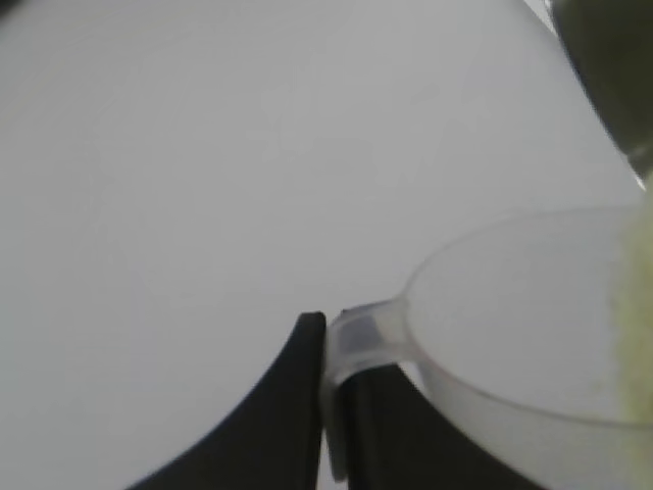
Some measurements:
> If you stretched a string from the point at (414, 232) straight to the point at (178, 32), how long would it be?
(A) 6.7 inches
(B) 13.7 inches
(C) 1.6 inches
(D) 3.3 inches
B
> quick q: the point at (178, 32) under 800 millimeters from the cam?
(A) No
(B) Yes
B
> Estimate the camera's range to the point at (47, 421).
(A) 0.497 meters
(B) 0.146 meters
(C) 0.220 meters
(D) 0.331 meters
A
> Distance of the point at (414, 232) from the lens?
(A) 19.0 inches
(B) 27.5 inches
A
